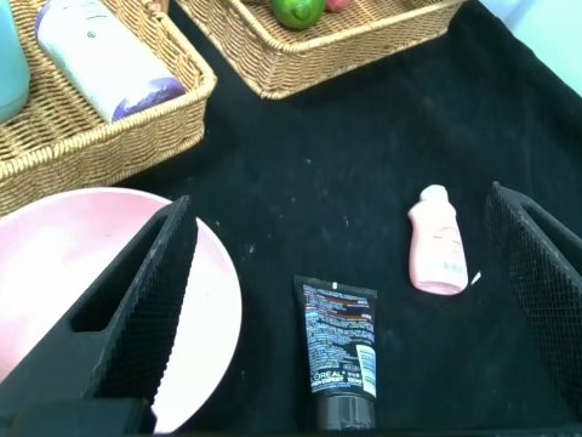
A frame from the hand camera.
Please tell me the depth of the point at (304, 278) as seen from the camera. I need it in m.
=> It's roughly 0.328 m from the lens.
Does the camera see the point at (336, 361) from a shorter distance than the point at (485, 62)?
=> Yes.
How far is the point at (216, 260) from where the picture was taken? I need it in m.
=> I'd estimate 0.255 m.
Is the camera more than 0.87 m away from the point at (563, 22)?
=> No.
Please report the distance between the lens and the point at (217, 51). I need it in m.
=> I'd estimate 0.426 m.
